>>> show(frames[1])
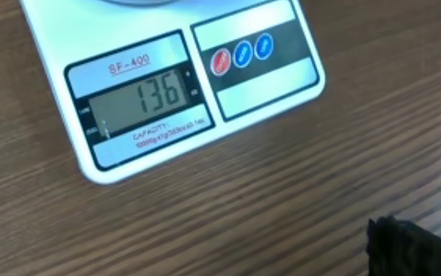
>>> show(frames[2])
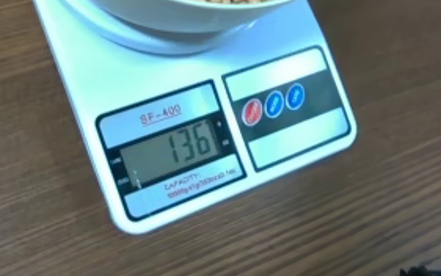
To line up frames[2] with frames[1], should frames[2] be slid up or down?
up
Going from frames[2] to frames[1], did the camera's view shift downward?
yes
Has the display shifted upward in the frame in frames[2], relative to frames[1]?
no
